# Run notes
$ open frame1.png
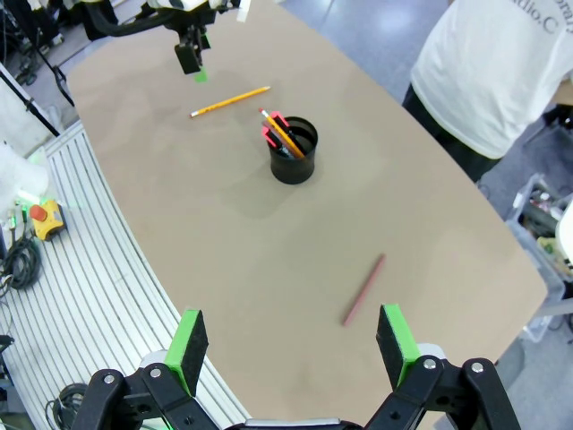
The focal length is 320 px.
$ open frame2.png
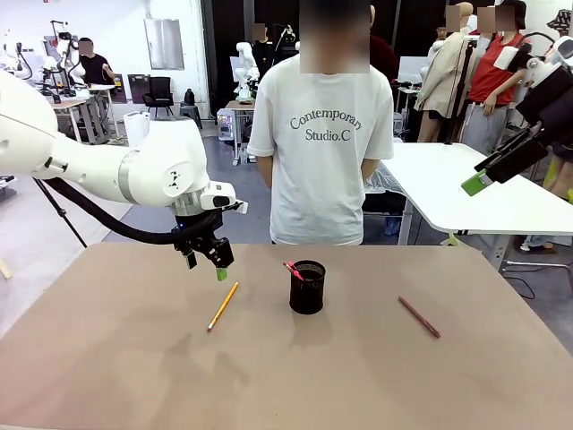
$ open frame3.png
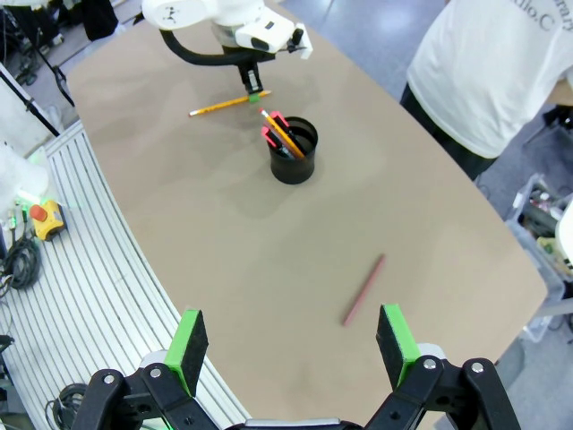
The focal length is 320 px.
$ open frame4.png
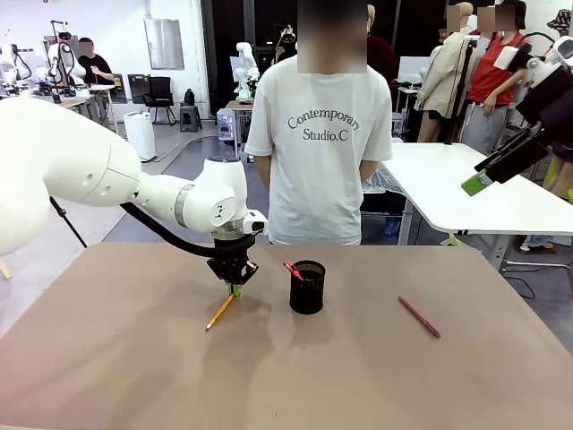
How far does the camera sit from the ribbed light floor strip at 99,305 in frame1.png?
About 66.5 centimetres
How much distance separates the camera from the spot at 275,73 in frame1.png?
About 67.5 centimetres
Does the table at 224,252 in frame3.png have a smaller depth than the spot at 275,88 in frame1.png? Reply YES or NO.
YES
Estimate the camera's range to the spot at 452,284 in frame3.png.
About 53.1 centimetres
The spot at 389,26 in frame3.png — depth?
About 203.9 centimetres
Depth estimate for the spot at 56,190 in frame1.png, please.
About 75.3 centimetres
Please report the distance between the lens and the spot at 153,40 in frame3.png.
About 72.8 centimetres
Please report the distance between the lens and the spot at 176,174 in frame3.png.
About 60.5 centimetres
